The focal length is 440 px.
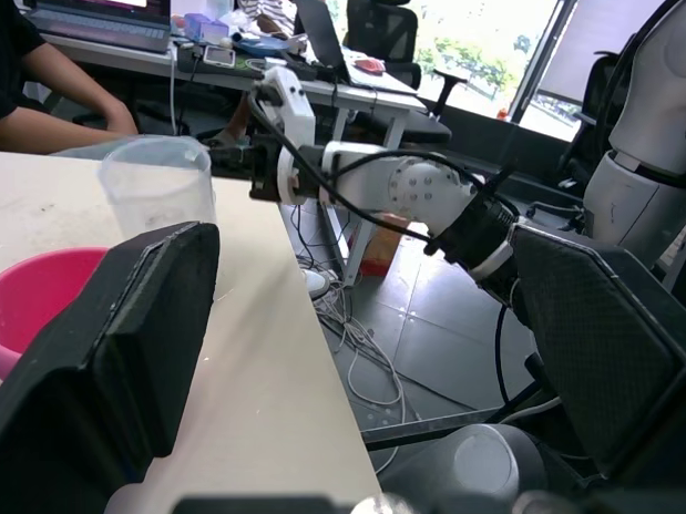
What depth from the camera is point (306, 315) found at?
1.431 feet

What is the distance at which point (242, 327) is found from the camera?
408 millimetres

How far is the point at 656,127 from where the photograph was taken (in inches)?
11.72

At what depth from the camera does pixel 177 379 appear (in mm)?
72

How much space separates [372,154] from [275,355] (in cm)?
19.6

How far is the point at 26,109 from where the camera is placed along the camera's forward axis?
0.859 m

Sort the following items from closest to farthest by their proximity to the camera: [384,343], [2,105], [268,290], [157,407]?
[157,407] → [268,290] → [2,105] → [384,343]

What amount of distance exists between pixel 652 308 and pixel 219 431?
0.310 m

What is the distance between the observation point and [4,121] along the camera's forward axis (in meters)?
0.833

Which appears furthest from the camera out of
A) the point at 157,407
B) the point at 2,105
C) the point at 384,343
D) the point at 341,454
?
the point at 384,343

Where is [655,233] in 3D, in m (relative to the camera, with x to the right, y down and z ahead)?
(0.236, -0.018, 0.326)

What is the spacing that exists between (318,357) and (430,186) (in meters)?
0.180

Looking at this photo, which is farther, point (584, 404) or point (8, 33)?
point (8, 33)

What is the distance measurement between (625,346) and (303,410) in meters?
0.312

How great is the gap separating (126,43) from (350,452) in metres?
1.100

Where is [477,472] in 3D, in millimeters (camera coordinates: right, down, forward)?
(124, 200, 401)

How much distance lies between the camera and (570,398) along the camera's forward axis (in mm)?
77

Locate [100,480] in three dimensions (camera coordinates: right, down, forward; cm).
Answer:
(-3.5, 3.3, 6.2)

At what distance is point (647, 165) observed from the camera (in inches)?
12.22

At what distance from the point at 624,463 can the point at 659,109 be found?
313mm

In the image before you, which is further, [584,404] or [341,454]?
[341,454]

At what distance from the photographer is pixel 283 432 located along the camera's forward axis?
1.073 ft
